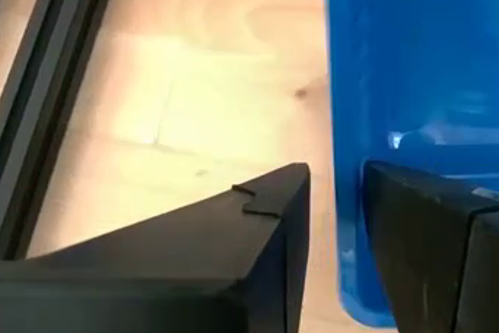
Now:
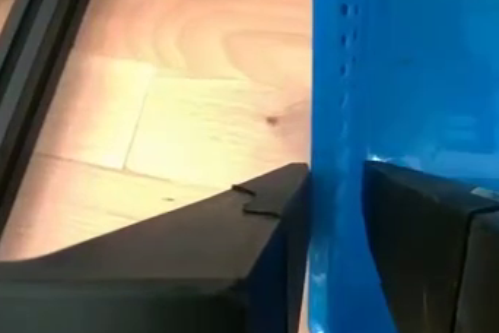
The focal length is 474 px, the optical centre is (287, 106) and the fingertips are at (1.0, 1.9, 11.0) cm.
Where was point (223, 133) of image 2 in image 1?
[251, 108]
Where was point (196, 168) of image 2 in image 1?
[225, 143]
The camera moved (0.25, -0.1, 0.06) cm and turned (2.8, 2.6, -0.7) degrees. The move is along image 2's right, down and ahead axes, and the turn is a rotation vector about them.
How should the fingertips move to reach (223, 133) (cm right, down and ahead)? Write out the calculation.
Same point in image 1: (251, 108)
Lens distortion: small
Corrected for the turn = (251, 108) rotated by (-2.8, -2.6, 0.7) degrees = (229, 131)
Disparity in x = 229 − 223 = 6 px, too small to triangulate
Depth ≈ 19.8 cm
Right of the camera = (x − centre x) × depth / focal length = (223 − 287) × 19.8 / 474 = -2.7 cm
Down from the camera = (y − centre y) × depth / focal length = (133 − 106) × 19.8 / 474 = 1.1 cm
From the fingertips = (right, down, depth) − fingertips = (-2.7, 1.1, 19.8) − (1.0, 1.9, 11.0) = (-3.7, -0.8, 8.8) cm
Is that point where the fingertips would close? no
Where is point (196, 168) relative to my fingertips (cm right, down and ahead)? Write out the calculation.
Same point in image 1: (225, 143)
Lens distortion: small
Corrected for the turn = (225, 143) rotated by (-2.8, -2.6, 0.7) degrees = (202, 166)
Disparity in x = 202 − 196 = 6 px, too small to triangulate
Depth ≈ 19.2 cm
Right of the camera = (x − centre x) × depth / focal length = (196 − 287) × 19.2 / 474 = -3.7 cm
Down from the camera = (y − centre y) × depth / focal length = (168 − 106) × 19.2 / 474 = 2.5 cm
From the fingertips = (right, down, depth) − fingertips = (-3.7, 2.5, 19.2) − (1.0, 1.9, 11.0) = (-4.7, 0.6, 8.2) cm
Is that point where the fingertips would close? no
